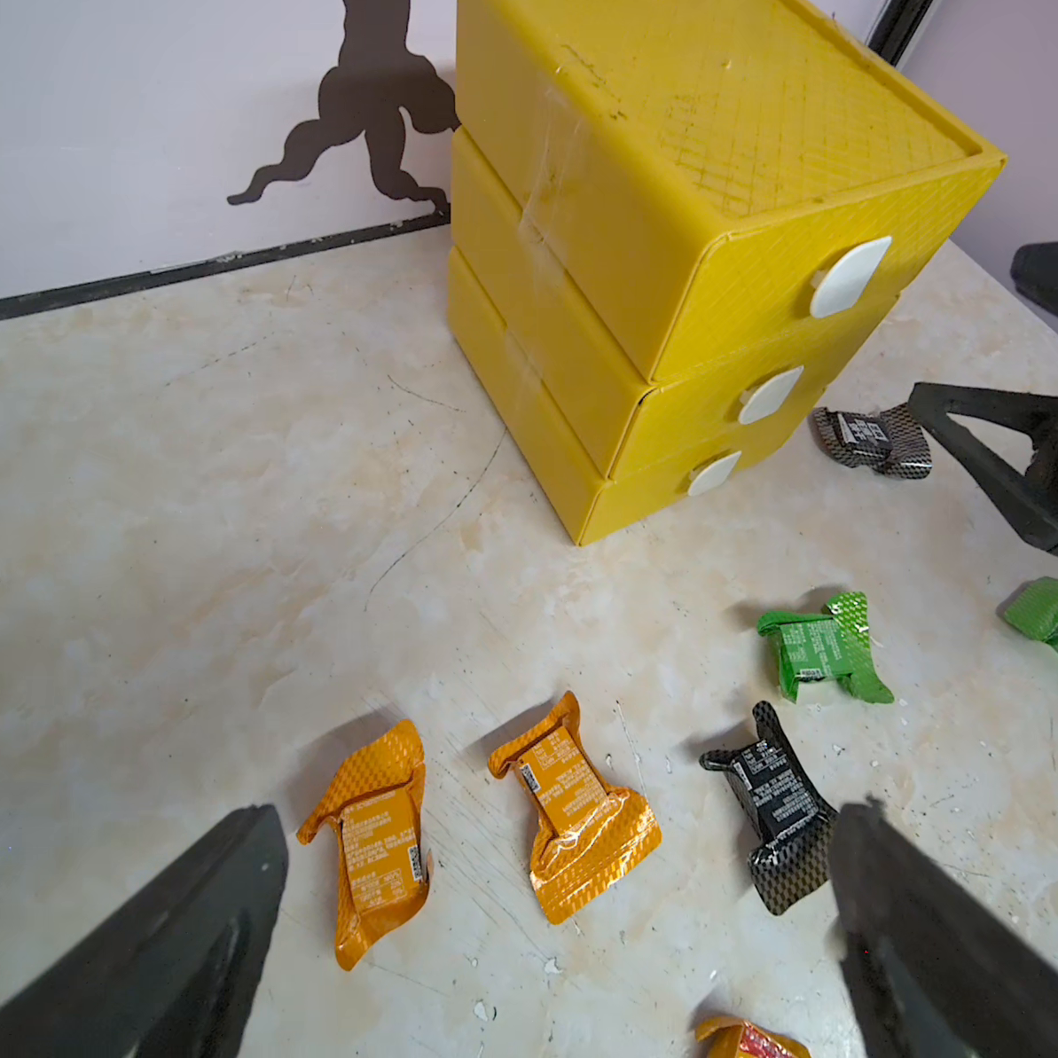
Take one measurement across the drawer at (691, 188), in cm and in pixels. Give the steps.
Real size ≈ 22.3 cm
Endpoints: (508, 188), (986, 188)
Size in the image = 986 - 508 = 478 px
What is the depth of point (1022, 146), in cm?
65.5
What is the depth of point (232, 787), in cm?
29.5
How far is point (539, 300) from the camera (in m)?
0.307
